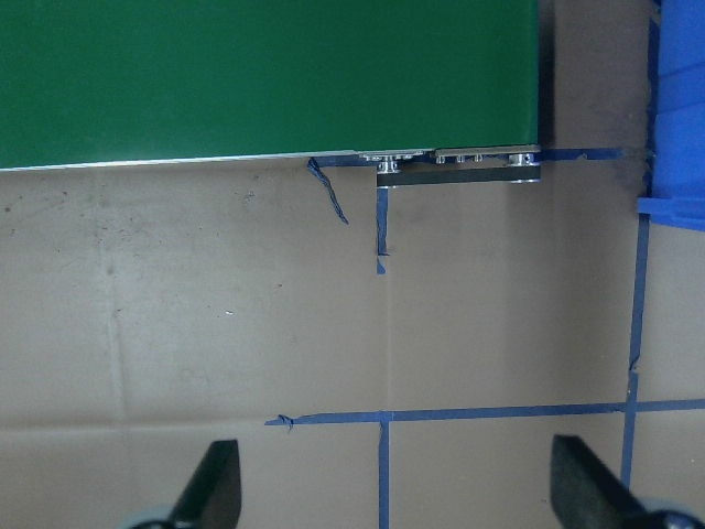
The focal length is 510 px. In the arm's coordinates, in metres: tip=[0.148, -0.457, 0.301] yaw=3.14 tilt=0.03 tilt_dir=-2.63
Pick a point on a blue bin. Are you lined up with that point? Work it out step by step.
Blue bin: pixel (676, 203)
Spot straight below the gripper: (359, 295)
Gap right in the image ≈ 0.252 m
Gap up in the image ≈ 0.077 m
Image right, in the arm's axes = (cos(yaw), sin(yaw)) = (cos(3.14), sin(3.14)) = (-1.000, 0.002)
Image up, in the arm's axes = (-sin(yaw), cos(yaw)) = (-0.002, -1.000)
Move = gap right · image right + gap up · image up = 0.252 · (-1.000, 0.002) + 0.077 · (-0.002, -1.000) = (-0.252, -0.076) m
Target = tip + move = (0.148, -0.457) + (-0.252, -0.076) = (-0.104, -0.533) m
Length of the move = √((-0.252)² + (-0.076)²) = 0.263 m
Lined up (within 0.02 m)? 0.263 ≥ 0.02, so no
